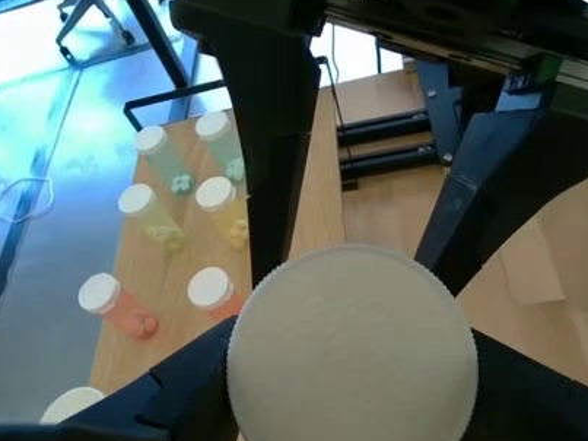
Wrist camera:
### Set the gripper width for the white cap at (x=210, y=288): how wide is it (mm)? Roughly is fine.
27

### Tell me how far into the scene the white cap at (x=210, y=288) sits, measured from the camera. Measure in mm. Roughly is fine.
293

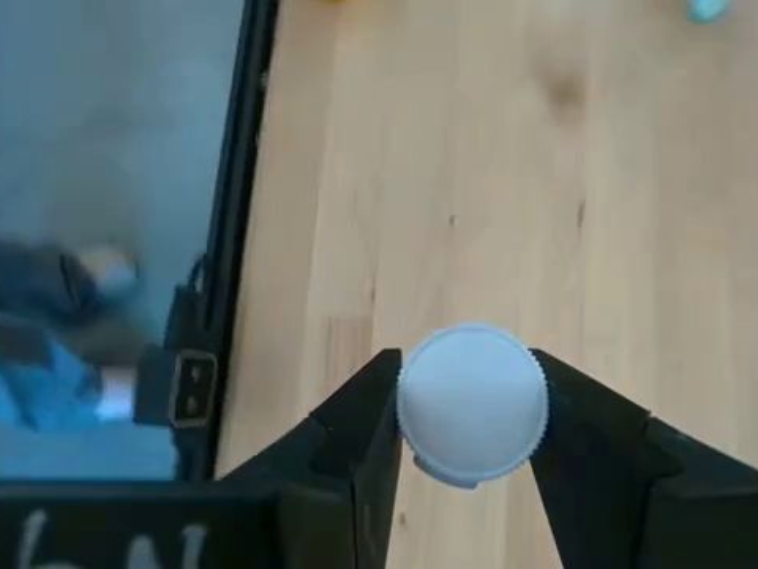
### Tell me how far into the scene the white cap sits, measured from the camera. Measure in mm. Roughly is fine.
88

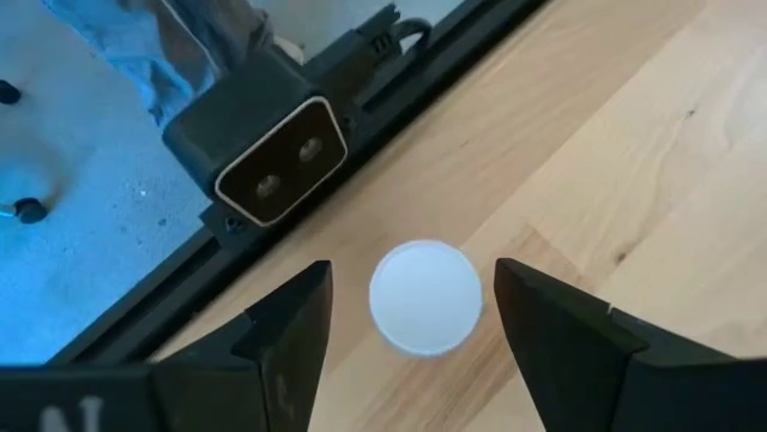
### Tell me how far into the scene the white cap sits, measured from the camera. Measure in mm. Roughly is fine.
92

